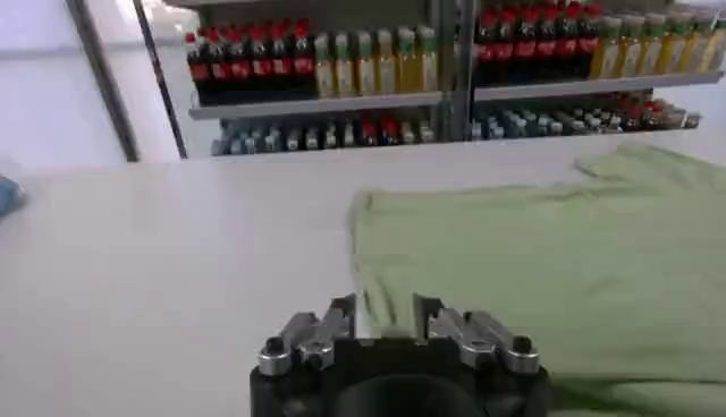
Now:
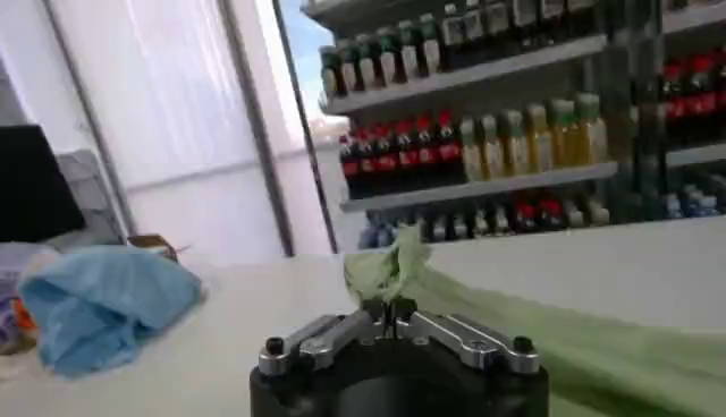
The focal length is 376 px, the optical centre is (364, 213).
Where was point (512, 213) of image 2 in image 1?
[358, 130]
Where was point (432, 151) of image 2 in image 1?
[287, 63]
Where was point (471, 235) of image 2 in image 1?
[322, 147]
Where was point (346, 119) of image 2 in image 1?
[193, 13]
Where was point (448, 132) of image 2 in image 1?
[303, 44]
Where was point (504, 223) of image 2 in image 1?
[350, 139]
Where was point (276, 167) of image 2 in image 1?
[107, 58]
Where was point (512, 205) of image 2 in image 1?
[359, 123]
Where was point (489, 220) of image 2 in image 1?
[338, 135]
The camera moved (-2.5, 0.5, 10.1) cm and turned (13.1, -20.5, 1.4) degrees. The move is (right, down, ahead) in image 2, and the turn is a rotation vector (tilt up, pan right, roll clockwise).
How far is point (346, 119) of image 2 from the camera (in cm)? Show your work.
Same point in image 1: (193, 13)
Lens distortion: small
Corrected for the turn = (193, 13) rotated by (-13.1, 20.5, -1.4) degrees = (343, 127)
Shift in y = 127 - 119 = 8 px, too small to triangulate
Estimated depth ≈ 171.2 cm
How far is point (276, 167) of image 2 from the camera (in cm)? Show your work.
Same point in image 1: (107, 58)
Lens distortion: small
Corrected for the turn = (107, 58) rotated by (-13.1, 20.5, -1.4) degrees = (278, 170)
Shift in y = 170 - 167 = 3 px, too small to triangulate
Estimated depth ≈ 216.0 cm
